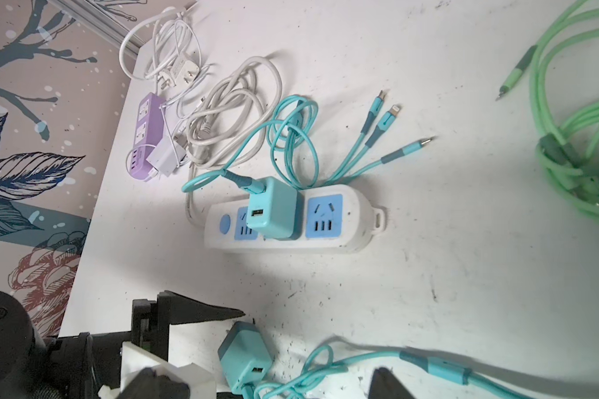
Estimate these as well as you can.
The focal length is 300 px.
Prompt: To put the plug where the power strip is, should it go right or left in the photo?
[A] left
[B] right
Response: B

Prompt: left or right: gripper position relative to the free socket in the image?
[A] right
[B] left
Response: B

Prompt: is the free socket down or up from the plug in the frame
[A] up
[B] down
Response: A

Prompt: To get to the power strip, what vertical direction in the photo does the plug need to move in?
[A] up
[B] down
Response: A

